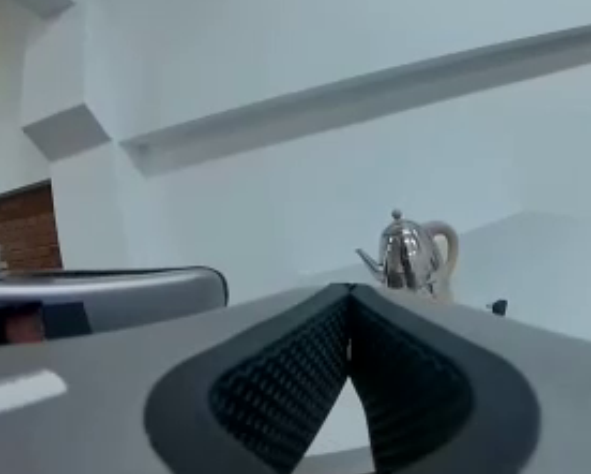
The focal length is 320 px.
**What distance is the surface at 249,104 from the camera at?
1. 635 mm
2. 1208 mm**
2

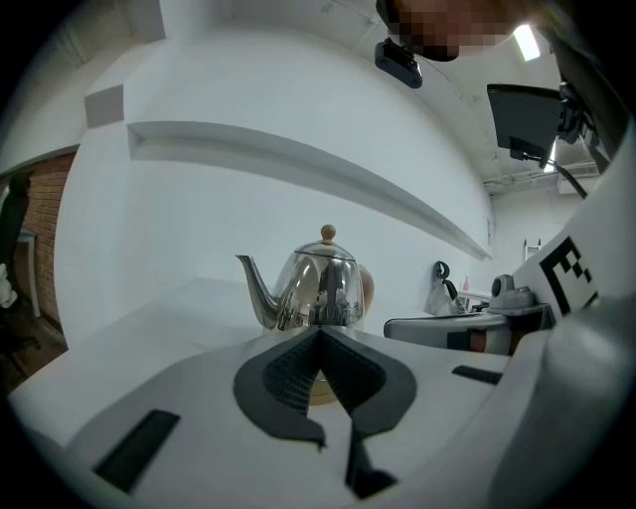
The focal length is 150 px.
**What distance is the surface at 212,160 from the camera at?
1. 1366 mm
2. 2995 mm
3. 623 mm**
3

